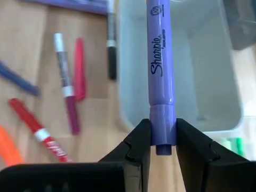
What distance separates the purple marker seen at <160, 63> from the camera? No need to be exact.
4 inches

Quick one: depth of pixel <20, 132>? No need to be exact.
8 inches

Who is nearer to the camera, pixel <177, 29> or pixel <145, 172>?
pixel <145, 172>

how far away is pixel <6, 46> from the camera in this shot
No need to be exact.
9 inches

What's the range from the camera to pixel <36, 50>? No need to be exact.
9 inches

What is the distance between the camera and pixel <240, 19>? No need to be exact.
9 inches

